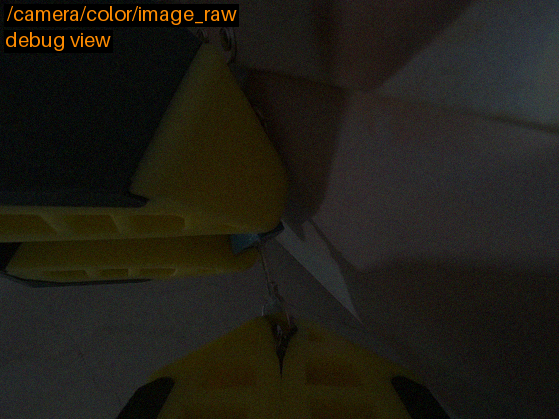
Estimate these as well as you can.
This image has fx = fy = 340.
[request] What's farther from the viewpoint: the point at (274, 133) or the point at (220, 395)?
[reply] the point at (274, 133)
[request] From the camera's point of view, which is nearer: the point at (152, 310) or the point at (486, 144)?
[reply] the point at (486, 144)
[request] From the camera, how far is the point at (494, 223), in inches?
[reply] ~1.7 inches
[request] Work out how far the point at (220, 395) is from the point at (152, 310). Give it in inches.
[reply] ~7.2 inches
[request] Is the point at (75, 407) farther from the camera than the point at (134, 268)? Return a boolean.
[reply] true
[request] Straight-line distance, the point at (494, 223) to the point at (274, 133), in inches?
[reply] ~2.4 inches
